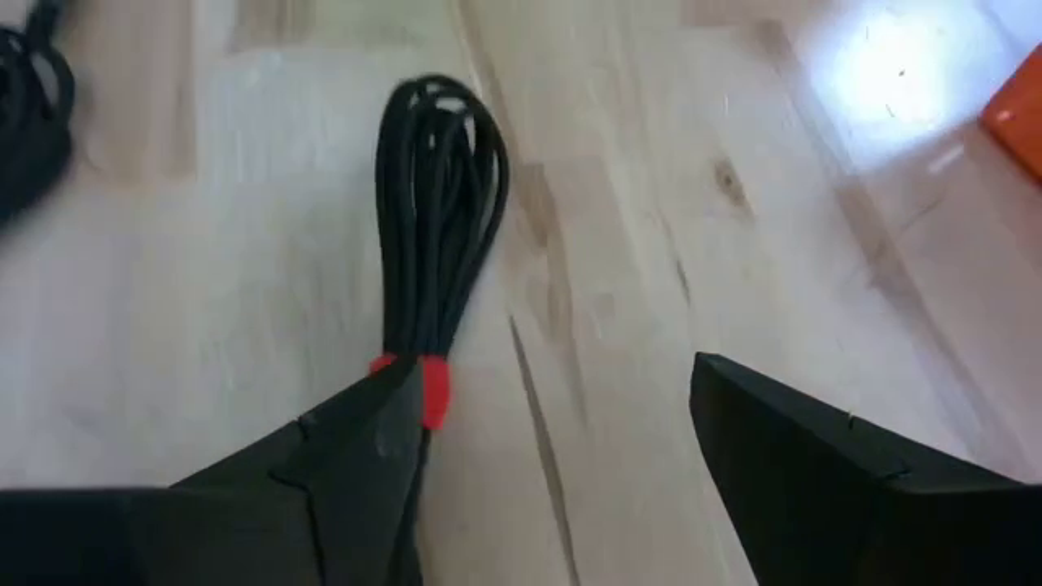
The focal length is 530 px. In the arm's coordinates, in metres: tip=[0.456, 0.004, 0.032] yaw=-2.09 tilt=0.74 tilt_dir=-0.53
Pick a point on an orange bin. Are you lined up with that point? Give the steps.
Orange bin: pixel (1011, 119)
Where the gripper would land, going straight down: (555, 412)
Gap right in the picture ≈ 0.162 m
Gap up in the picture ≈ 0.099 m
Picture right, in the arm's axes = (cos(yaw), sin(yaw)) = (cos(-2.09), sin(-2.09)) = (-0.496, -0.868)
Picture up, in the arm's axes = (-sin(yaw), cos(yaw)) = (0.868, -0.496)
Move = gap right × picture right + gap up × picture up = 0.162 × (-0.496, -0.868) + 0.099 × (0.868, -0.496) = (0.006, -0.190) m
Goal = tip + move = (0.456, 0.004) + (0.006, -0.190) = (0.462, -0.186) m
Distance to move = √(0.006² + (-0.190)²) = 0.190 m
Lined up (within 0.02 m)? 0.190 ≥ 0.02, so no
